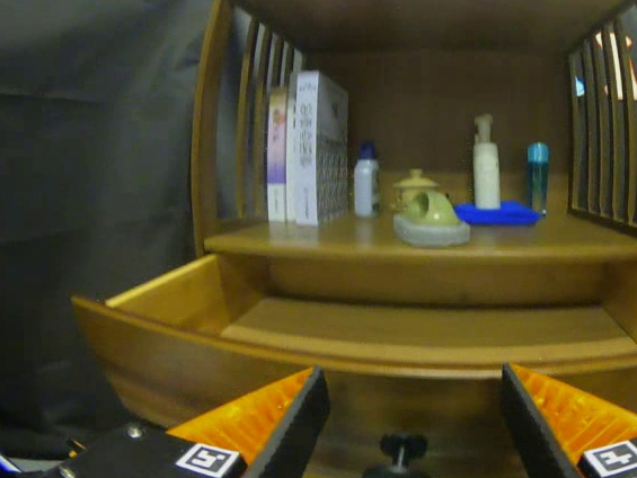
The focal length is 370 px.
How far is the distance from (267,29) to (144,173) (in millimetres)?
631

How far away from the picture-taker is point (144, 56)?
0.92 m

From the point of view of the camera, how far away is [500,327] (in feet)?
1.24

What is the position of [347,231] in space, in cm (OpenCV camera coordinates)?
(3.7, -1.1, 47.2)

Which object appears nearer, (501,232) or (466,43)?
(501,232)

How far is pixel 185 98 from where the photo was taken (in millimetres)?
1000

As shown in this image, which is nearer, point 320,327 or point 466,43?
point 320,327

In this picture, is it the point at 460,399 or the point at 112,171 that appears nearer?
the point at 460,399

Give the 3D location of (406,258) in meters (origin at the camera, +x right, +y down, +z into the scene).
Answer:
(0.085, 0.023, 0.353)

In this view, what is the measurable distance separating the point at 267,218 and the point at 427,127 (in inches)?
13.80

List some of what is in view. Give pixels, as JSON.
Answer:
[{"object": "tabletop", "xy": [357, 238]}]

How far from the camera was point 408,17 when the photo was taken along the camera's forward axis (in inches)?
18.21

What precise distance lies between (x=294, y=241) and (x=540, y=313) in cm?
32.0

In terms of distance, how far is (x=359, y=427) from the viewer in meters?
0.16

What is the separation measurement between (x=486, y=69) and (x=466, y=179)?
25.6 centimetres

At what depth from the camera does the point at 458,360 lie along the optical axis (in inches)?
12.81

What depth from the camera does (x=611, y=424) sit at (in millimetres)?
71

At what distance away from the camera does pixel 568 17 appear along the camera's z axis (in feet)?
1.16
